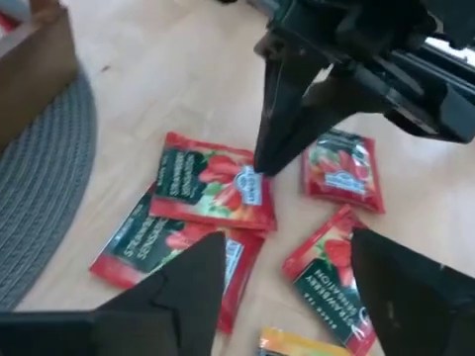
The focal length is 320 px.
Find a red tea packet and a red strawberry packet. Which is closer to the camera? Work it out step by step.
Red tea packet: pixel (339, 171), depth ≈ 24.1 cm
Red strawberry packet: pixel (210, 192), depth ≈ 19.7 cm
Depths: 19.7 < 24.1
Closer to the camera: red strawberry packet
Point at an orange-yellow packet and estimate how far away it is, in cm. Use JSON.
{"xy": [274, 340], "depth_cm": 16.3}
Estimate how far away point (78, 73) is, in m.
0.224
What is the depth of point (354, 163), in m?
0.251
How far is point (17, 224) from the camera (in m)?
0.158
